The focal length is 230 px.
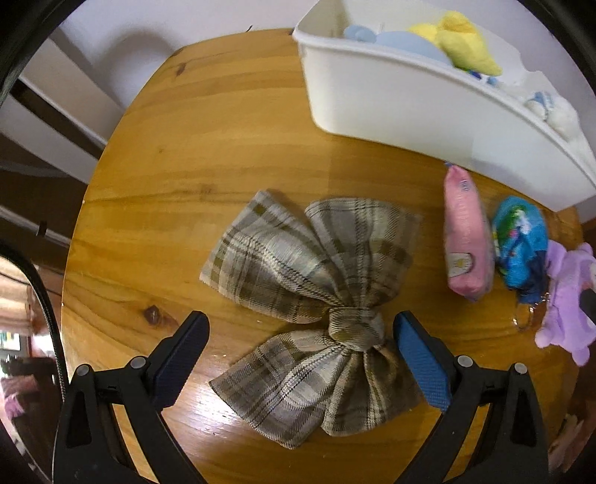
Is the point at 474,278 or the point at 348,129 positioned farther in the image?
the point at 348,129

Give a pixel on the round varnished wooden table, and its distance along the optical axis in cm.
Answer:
(168,179), 16.1 cm

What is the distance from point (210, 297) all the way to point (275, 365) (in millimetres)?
59

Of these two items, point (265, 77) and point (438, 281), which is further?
point (265, 77)

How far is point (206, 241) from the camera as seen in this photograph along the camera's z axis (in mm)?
144

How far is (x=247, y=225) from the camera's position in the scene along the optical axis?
137 mm

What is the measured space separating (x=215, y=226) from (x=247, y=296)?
0.173 feet

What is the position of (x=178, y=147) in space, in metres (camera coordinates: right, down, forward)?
(-0.103, -0.088, 0.168)

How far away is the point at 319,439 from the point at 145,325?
0.14 metres

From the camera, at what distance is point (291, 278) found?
118mm

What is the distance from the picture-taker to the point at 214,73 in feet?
0.65

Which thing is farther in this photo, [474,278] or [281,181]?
[281,181]

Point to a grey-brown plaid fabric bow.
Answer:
[317,298]

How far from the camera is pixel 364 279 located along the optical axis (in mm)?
114

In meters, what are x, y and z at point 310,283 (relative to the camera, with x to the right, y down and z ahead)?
(0.007, 0.018, 0.115)

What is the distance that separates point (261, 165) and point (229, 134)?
0.05m

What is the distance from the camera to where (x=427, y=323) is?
0.12 metres

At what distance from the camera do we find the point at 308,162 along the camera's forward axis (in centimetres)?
14.9

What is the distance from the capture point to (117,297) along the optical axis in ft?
0.48
